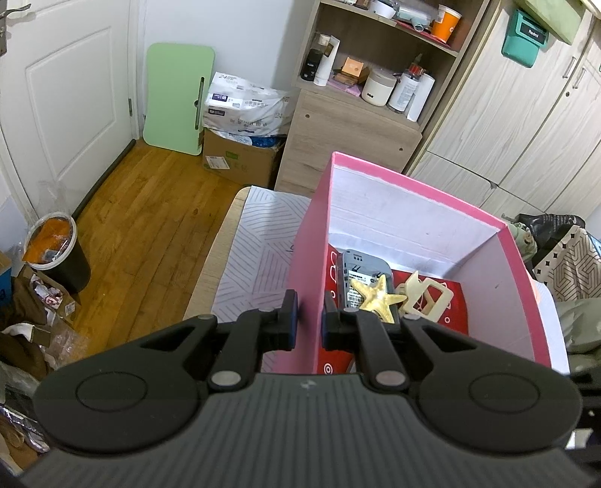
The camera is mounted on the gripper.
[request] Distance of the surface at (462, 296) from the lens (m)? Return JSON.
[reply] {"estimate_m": 0.283}
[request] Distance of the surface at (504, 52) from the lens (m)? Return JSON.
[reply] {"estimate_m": 0.558}
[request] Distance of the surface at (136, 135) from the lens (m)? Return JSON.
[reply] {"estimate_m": 1.283}
